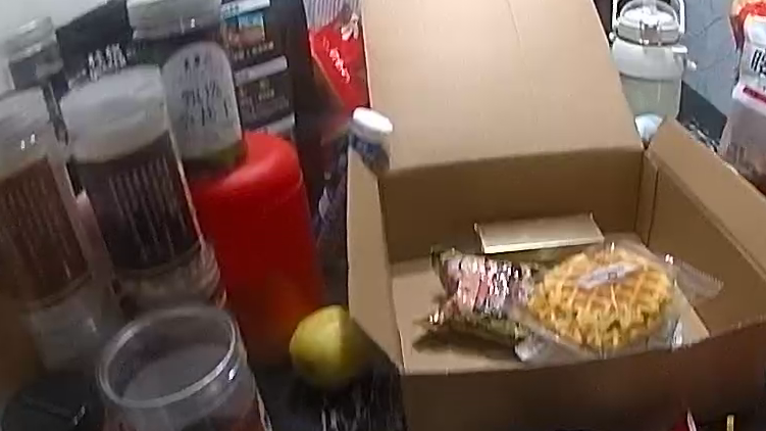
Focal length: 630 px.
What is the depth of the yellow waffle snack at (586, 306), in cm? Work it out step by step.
Physical span ≈ 9.6 cm
Edge pixels: (532, 321), (673, 283)
Apparent span = √((673 − 532)² + (321 − 283)²) = 146 px
Distance from the camera = focal length × physical span ÷ apparent span = 630 × 9.6 ÷ 146 = 41.4 cm
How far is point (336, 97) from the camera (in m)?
0.511
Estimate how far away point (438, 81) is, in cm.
53.2
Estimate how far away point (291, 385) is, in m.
0.431
